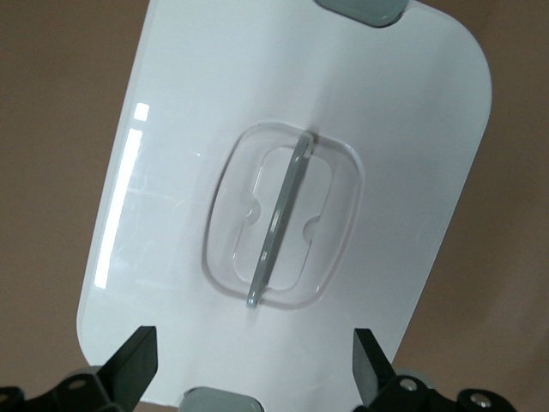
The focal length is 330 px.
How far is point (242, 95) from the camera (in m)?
0.212
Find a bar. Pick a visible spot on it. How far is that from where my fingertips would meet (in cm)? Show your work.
Where the fingertips would meet: pixel (256, 335), depth: about 16.4 cm
Bar: pixel (280, 218), depth: about 22.6 cm
Ahead = object depth - fingertip depth = 22.6 - 16.4 = 6.2 cm
Right of the fingertips: about 1.2 cm
Down from the fingertips: about -5.6 cm
Straight-line distance = sqrt(ahead^2 + right^2 + down^2) = sqrt(6.2^2 + 1.2^2 + (-5.6)^2) = 8.4 cm
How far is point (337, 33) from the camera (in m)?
0.208
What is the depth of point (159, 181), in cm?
21.8
